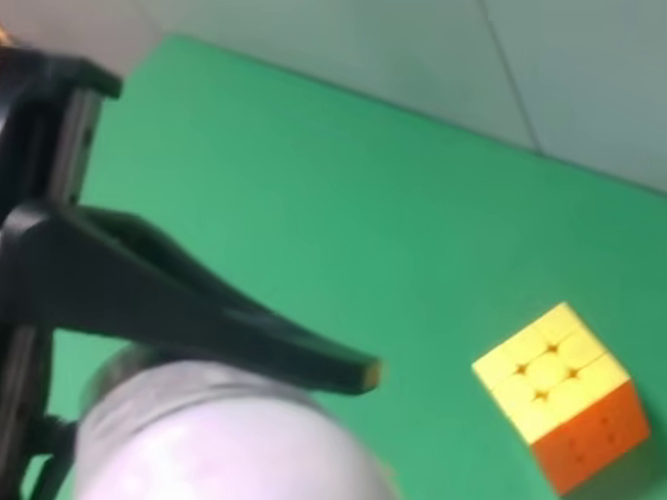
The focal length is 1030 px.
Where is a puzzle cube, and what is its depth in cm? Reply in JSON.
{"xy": [553, 380], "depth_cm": 45.0}
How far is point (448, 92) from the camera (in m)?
0.613
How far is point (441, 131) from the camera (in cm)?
64.0
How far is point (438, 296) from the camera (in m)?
0.574
